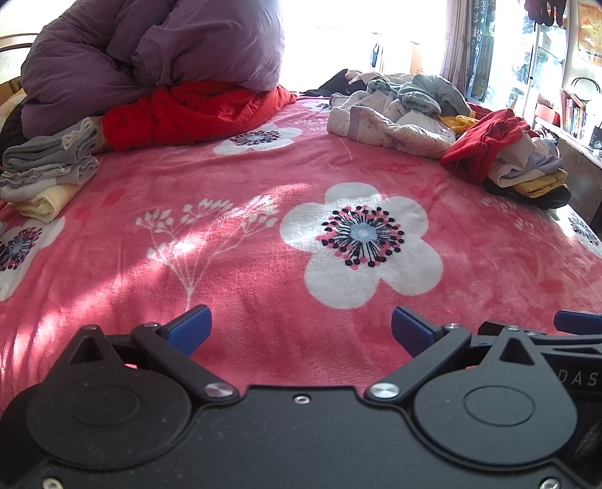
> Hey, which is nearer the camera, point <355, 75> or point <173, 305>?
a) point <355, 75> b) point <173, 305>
b) point <173, 305>
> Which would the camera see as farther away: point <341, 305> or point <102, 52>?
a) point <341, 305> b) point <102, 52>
b) point <102, 52>
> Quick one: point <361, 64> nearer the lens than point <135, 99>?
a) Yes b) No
b) No
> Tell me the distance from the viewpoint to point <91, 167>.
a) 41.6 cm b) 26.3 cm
a) 41.6 cm
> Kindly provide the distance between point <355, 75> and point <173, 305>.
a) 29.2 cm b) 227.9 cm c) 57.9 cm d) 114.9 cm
d) 114.9 cm
